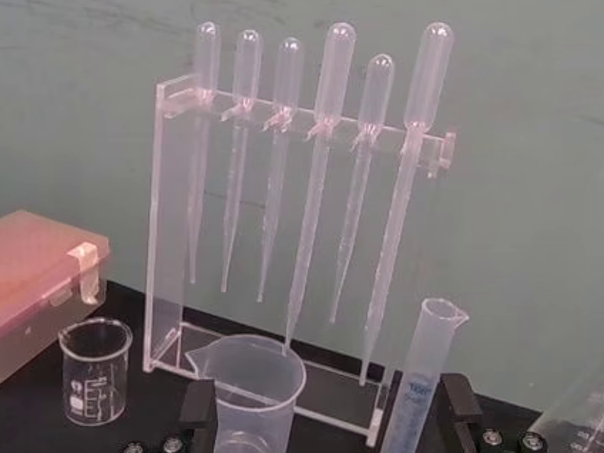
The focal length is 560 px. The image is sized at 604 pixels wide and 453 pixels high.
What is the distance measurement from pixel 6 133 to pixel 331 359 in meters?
0.60

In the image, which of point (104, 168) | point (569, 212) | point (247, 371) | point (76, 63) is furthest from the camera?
point (104, 168)

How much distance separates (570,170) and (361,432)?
356 mm

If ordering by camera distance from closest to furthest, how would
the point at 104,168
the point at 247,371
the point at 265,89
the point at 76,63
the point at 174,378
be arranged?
the point at 247,371
the point at 174,378
the point at 265,89
the point at 76,63
the point at 104,168

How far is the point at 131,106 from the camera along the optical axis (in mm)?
680

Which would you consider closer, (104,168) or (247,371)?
(247,371)

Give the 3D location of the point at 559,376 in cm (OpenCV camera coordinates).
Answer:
(29.1, 17.0, 64.4)

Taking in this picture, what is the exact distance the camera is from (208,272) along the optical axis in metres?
0.72

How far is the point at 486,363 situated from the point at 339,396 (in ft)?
1.17

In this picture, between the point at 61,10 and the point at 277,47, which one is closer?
the point at 277,47

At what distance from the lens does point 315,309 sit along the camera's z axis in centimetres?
67.3

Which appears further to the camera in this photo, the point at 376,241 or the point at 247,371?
the point at 376,241

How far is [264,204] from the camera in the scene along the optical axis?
64.9 cm

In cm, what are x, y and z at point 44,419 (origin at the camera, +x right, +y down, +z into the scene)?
(-14.7, 11.0, 32.3)

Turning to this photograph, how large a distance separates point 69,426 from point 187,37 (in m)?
0.45

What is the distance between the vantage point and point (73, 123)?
0.71 meters

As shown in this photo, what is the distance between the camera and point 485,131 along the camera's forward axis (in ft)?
1.85

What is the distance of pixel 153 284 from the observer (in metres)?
0.34

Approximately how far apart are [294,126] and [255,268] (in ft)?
1.34

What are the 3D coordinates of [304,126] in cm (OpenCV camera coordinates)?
(0.1, -5.3, 29.6)

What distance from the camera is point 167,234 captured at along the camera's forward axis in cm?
33.5

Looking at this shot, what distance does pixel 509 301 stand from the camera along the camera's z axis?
2.050 feet

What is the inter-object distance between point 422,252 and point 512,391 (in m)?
0.21
